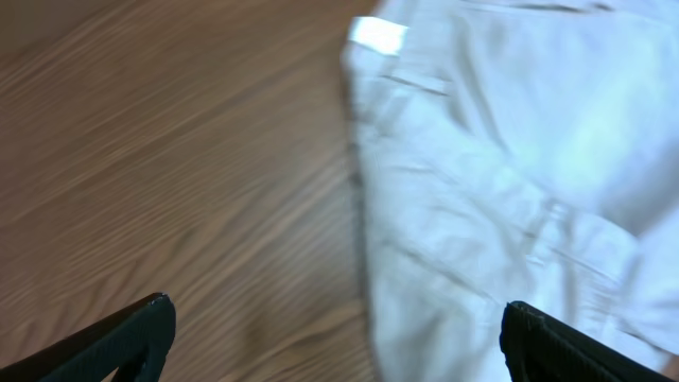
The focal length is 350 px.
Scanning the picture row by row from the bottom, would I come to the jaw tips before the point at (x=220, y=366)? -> No.
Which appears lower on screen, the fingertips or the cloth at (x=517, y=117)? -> The fingertips are lower in the photo.
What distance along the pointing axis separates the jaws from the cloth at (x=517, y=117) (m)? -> Roughly 0.237 m.
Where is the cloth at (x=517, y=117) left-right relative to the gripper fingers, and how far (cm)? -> Roughly 15.9 cm right.
